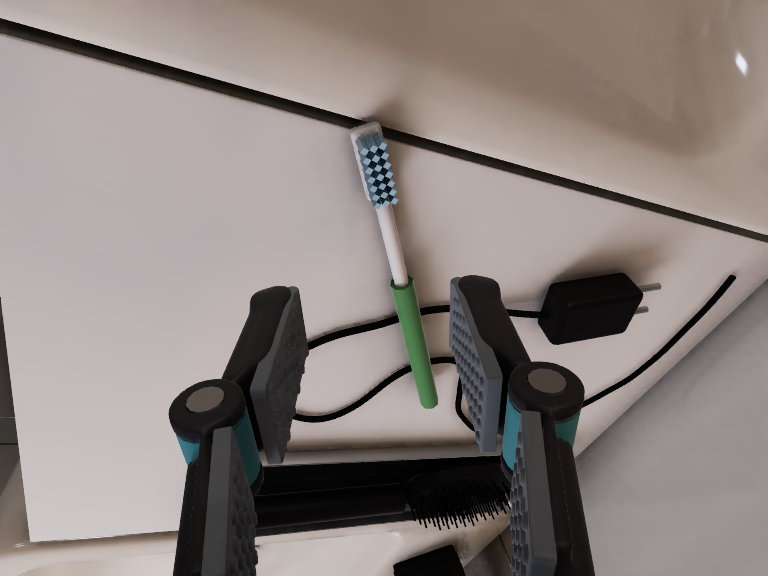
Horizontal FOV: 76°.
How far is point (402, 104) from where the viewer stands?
0.18m

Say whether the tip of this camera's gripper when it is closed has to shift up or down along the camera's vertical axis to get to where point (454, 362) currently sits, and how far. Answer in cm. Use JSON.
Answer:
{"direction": "down", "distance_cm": 3.0}

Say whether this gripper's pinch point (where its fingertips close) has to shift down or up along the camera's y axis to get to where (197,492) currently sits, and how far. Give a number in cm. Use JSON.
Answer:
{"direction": "down", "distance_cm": 1.9}

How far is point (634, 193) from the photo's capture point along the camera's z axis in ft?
0.80

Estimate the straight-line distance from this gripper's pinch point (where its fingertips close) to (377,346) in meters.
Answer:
0.14

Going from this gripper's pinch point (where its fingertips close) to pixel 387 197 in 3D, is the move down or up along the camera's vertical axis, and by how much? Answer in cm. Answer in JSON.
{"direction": "up", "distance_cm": 5.2}

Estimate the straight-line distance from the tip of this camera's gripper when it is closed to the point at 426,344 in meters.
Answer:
0.14

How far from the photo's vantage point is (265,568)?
71.3 centimetres

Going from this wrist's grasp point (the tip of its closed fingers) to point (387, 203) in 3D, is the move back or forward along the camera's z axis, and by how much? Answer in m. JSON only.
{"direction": "forward", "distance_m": 0.059}

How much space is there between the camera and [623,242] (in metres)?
0.27

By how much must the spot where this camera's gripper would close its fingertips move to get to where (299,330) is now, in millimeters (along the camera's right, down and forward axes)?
(-22, -3, 4)

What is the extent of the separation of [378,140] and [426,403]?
0.575ft

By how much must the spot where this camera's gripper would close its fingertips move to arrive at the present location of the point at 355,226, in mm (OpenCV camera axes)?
(-11, -43, 83)

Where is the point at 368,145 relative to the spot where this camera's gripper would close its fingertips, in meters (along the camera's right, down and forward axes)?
(-0.004, -0.068, 0.044)

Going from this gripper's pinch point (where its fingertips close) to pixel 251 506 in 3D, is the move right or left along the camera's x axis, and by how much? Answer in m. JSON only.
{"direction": "left", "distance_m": 0.025}

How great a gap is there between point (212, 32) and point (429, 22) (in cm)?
7.7

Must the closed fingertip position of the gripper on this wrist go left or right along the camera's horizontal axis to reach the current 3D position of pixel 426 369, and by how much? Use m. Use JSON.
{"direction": "right", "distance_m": 0.026}

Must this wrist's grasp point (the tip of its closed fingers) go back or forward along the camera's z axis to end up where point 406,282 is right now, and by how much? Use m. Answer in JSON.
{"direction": "forward", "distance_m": 0.099}

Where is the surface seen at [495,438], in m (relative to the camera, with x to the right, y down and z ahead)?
(0.026, 0.035, 0.113)
